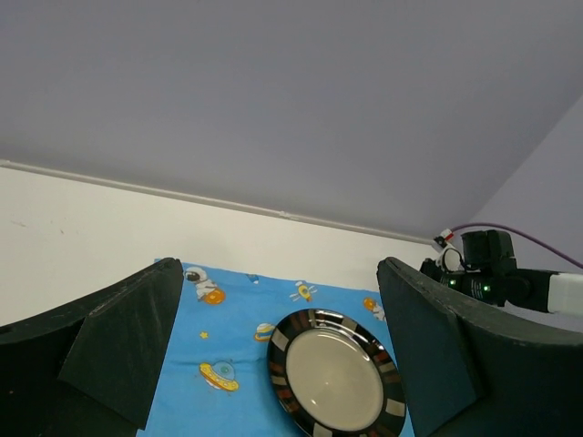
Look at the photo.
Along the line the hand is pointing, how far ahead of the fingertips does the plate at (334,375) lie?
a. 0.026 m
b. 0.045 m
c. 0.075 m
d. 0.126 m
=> c
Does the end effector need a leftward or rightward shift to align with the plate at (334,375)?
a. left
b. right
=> b
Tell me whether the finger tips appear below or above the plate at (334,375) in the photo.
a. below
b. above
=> b
